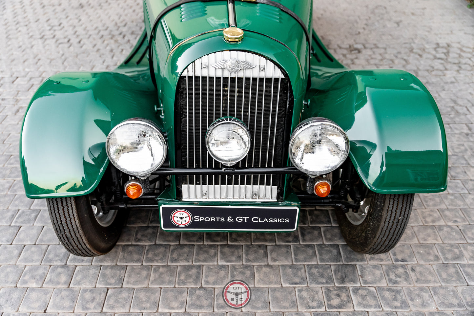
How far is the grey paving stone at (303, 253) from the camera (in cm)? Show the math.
Opposite edges: (293, 253), (315, 253)
Actual size ~ 17.2 cm
Apparent size = 315 - 293 = 22 px
Focal length ~ 360 px
Depth = focal length * actual size / apparent size = 360 * 17.2 / 22 = 281.5 cm
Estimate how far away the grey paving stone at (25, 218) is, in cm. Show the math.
Opposite edges: (11, 224), (39, 210)
Actual size ~ 26.0 cm
Apparent size = sqrt((39 - 11)**2 + (224 - 210)**2) = 31 px
Depth = focal length * actual size / apparent size = 360 * 26.0 / 31 = 301.9 cm
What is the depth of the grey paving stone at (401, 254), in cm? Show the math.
Opposite edges: (390, 253), (413, 253)
Actual size ~ 17.4 cm
Apparent size = 413 - 390 = 23 px
Depth = focal length * actual size / apparent size = 360 * 17.4 / 23 = 272.3 cm
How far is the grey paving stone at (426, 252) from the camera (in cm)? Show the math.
Opposite edges: (411, 245), (440, 261)
Actual size ~ 25.9 cm
Apparent size = sqrt((440 - 411)**2 + (261 - 245)**2) = 33 px
Depth = focal length * actual size / apparent size = 360 * 25.9 / 33 = 282.5 cm
